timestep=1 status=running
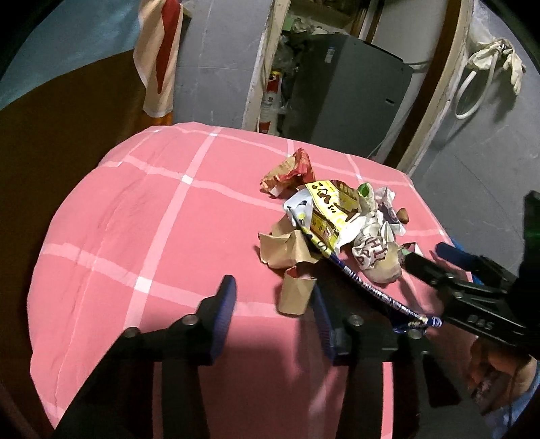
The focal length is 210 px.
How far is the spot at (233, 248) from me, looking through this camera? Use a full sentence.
Looking through the camera, the spot at (233, 248) is about 14.3 centimetres away.

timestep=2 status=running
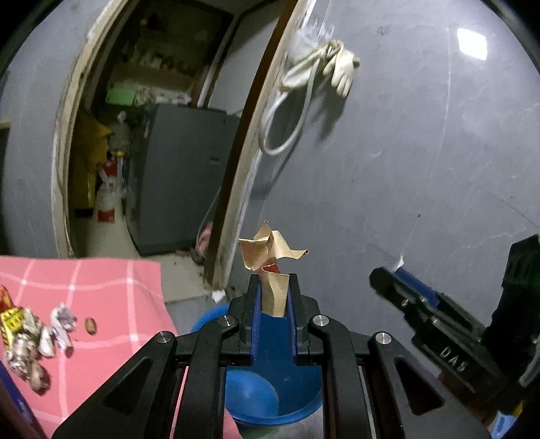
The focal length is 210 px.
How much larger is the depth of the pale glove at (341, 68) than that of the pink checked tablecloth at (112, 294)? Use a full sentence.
The offset in depth of the pale glove at (341, 68) relative to the pink checked tablecloth at (112, 294) is 28.8 centimetres.

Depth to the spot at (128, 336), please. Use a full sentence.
Along the camera's viewing axis, the spot at (128, 336) is 16.8 centimetres out.

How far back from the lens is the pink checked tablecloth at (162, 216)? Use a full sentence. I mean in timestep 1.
The range from the camera to the pink checked tablecloth at (162, 216) is 13.9 centimetres.

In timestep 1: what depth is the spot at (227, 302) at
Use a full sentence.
In camera coordinates, the spot at (227, 302) has a depth of 9.6 centimetres.

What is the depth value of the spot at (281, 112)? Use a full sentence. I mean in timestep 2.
The spot at (281, 112) appears at a camera distance of 74.7 centimetres.

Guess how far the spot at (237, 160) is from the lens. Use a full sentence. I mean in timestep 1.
Relative to the camera, the spot at (237, 160) sits at a depth of 21.8 centimetres.

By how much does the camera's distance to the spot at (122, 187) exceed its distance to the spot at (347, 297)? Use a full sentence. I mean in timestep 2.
With the spot at (347, 297) set to zero depth, the spot at (122, 187) sits at 57.6 centimetres.

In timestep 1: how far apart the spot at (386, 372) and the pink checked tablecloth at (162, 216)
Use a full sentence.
Measured in 3D, the distance from the spot at (386, 372) to the pink checked tablecloth at (162, 216) is 19.8 centimetres.

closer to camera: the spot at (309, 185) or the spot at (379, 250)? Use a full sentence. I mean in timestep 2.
Looking at the spot at (309, 185) and the spot at (379, 250), the camera sits closer to the spot at (379, 250).

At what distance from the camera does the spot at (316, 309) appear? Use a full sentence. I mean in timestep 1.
The camera sees the spot at (316, 309) at a depth of 10.1 centimetres.

